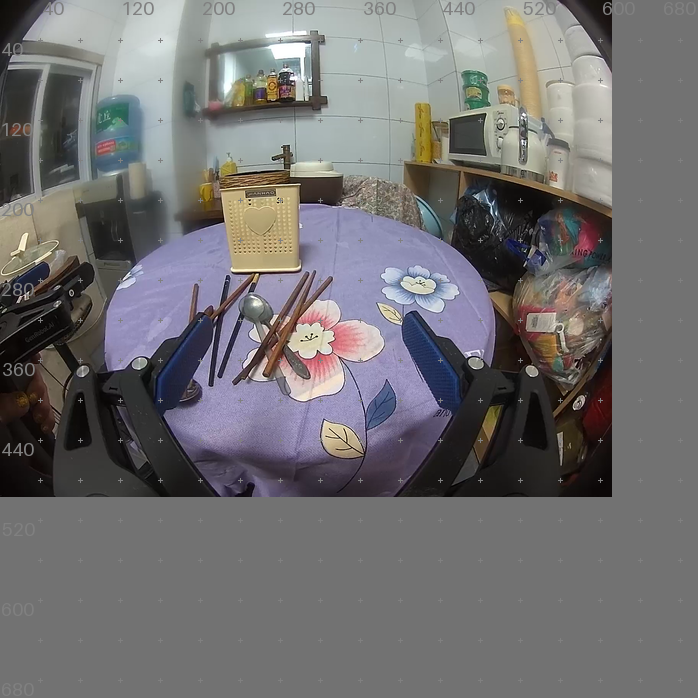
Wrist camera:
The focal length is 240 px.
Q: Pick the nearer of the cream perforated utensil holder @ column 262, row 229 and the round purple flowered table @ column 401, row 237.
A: The cream perforated utensil holder.
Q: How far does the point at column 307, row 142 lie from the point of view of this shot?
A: Roughly 52.7 in.
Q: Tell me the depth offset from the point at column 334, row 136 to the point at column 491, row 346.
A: Roughly -43.2 in.
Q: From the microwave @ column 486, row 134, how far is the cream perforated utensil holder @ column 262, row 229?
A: Roughly 35.6 in.
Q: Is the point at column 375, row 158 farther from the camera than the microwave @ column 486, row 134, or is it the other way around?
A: The point at column 375, row 158.
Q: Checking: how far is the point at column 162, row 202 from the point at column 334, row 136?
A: Roughly 42.1 in.
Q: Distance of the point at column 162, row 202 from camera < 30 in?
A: No.
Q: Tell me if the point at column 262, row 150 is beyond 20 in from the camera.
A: Yes.
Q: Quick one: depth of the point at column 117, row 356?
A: Roughly 8.3 in.
